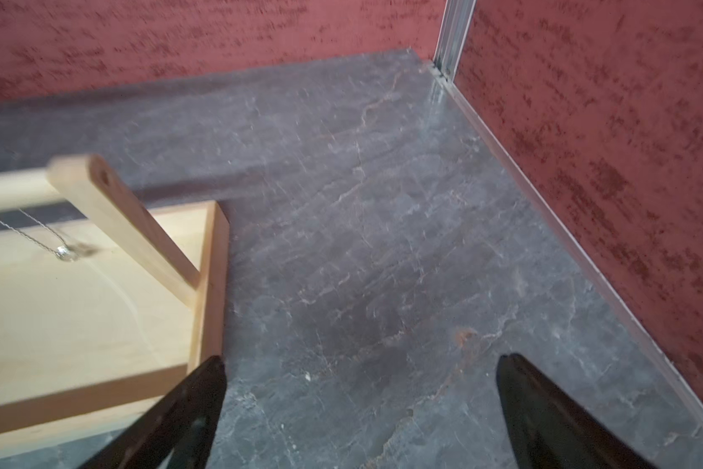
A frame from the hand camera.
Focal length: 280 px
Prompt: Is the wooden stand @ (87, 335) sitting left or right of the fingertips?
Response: left

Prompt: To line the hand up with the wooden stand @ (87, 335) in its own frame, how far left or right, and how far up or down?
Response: left: 217 mm, down: 93 mm

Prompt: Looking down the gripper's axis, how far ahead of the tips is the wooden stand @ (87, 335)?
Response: about 94 mm

